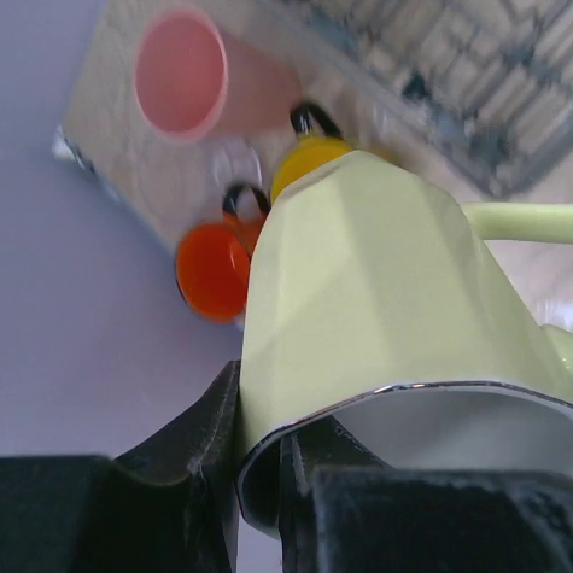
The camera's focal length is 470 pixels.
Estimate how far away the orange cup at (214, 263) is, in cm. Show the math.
Physical size ≈ 12.1 cm
Endpoints: (201, 316), (234, 184)
Size in pixels = √((234 − 201)² + (316 − 184)²) = 136 px
Distance from the camera = focal length × physical size ÷ size in pixels = 470 × 12.1 ÷ 136 = 41.8 cm
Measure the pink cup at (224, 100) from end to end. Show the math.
Physical size ≈ 11.4 cm
Endpoints: (141, 47), (270, 129)
Size in pixels = √((270 − 141)² + (129 − 47)²) = 153 px
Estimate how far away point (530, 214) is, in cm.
12.9
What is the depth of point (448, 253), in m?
0.111
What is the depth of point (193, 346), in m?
0.505
